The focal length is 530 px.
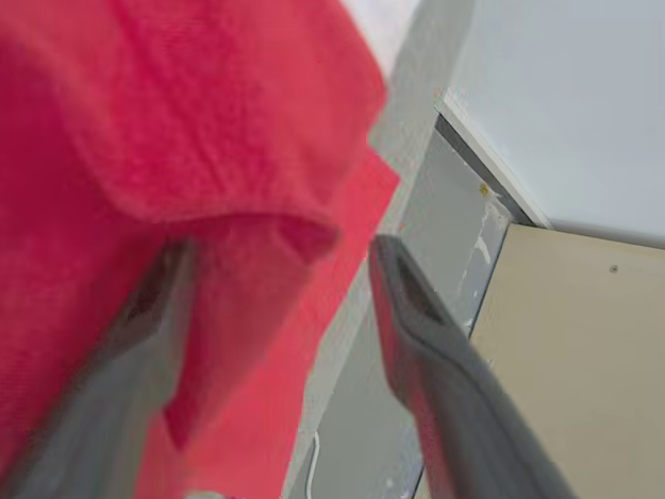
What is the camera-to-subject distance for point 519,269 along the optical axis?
3.304 feet

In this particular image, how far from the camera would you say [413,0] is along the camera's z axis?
0.958ft

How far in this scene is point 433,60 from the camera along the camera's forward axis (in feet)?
1.042

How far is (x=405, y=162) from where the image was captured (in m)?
0.303
